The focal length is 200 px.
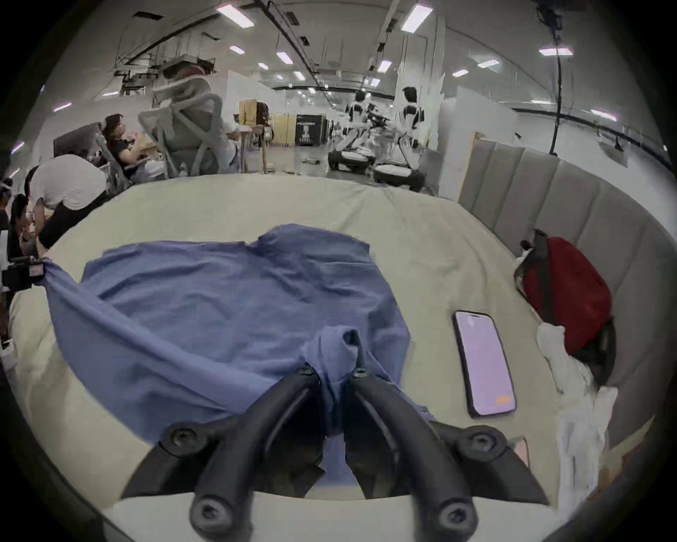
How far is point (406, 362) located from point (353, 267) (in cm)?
14.8

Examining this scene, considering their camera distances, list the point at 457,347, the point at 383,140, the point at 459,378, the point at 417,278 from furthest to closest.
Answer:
the point at 383,140, the point at 417,278, the point at 457,347, the point at 459,378

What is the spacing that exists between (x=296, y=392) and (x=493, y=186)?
33.74 inches

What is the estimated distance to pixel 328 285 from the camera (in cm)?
27.5

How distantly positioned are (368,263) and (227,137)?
114.5 cm

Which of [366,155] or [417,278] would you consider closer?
[417,278]

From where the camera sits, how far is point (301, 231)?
0.32 m

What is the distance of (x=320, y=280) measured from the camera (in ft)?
0.91

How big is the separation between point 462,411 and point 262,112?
2209 millimetres

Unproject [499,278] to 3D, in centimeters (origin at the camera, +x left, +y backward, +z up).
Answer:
(-36.8, -36.3, -1.6)

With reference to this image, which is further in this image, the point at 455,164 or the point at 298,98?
the point at 298,98

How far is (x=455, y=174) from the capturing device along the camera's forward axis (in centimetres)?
227.0

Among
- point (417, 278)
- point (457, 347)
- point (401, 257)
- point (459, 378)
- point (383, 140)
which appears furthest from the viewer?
point (383, 140)

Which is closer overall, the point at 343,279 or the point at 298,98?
the point at 343,279

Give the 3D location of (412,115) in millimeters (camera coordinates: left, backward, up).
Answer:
(-913, -1877, 1923)

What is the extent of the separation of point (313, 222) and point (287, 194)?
22.1 cm

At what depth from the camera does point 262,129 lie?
1.51 m

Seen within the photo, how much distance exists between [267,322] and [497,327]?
0.35 meters

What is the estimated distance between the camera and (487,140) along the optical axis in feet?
1.85

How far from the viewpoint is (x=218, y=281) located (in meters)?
0.27

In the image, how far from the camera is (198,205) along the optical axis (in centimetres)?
49.5

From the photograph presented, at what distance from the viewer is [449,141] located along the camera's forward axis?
6.769 ft

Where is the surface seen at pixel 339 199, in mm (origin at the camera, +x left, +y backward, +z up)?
(-1, -605, 226)
